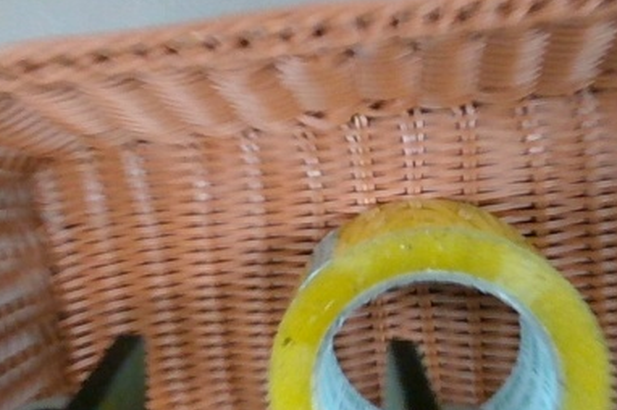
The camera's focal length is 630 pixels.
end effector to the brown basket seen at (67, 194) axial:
4.2 in.
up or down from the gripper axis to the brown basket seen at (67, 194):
Up.
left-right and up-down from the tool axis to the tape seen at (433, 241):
Right 2.1 in and up 1.2 in.
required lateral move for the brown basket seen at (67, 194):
Left.
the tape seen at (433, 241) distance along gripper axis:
1.7 in.
